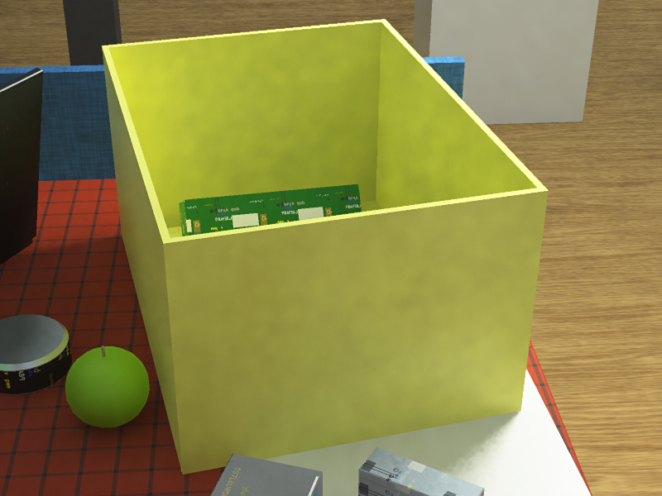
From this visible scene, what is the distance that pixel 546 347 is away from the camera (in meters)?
2.371

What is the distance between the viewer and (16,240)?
119.0cm

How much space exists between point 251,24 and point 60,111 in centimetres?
272.9

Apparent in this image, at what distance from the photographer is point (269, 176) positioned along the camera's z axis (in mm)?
1247

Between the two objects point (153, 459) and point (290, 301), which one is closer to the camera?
point (290, 301)

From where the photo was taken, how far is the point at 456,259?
34.53 inches

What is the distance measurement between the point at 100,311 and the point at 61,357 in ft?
0.375

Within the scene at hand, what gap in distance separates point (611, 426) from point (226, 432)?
4.635ft

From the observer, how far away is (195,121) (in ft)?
3.898

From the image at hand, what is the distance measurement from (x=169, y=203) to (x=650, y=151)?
2240 mm

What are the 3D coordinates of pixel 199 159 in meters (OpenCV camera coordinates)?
(-0.142, -0.096, 1.212)

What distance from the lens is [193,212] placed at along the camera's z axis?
1.007 m

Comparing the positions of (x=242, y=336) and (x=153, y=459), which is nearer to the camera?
(x=242, y=336)

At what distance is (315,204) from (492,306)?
0.695ft

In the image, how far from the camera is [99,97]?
4.534ft

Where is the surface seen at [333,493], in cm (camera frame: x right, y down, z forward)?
(0.2, 19.6, 89.3)

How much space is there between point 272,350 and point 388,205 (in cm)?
42.1

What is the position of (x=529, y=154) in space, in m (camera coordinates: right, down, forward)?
(0.560, -0.265, 3.157)

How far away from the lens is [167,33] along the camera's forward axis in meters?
3.955

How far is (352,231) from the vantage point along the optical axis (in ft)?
2.743
